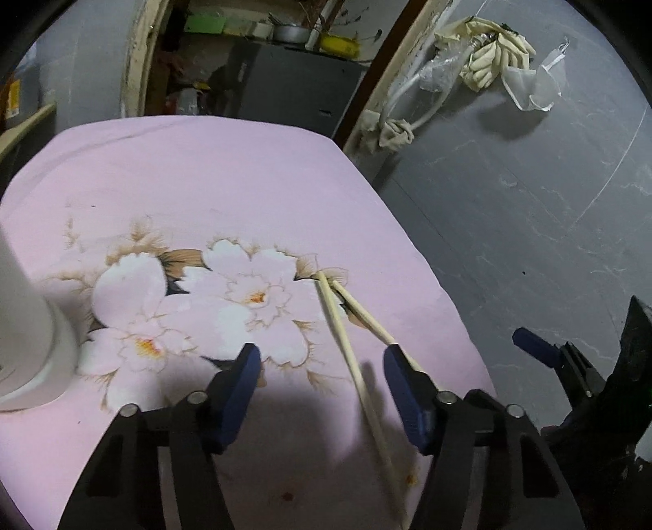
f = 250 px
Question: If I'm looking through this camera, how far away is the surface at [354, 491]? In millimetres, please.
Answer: 94 mm

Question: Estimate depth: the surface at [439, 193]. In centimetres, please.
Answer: 65.7 cm

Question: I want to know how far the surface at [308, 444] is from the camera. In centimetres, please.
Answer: 10.4 cm

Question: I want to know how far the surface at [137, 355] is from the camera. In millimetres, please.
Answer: 97 mm

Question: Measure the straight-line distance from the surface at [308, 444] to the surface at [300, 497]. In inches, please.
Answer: 1.1 in

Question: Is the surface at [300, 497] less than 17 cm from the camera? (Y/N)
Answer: Y

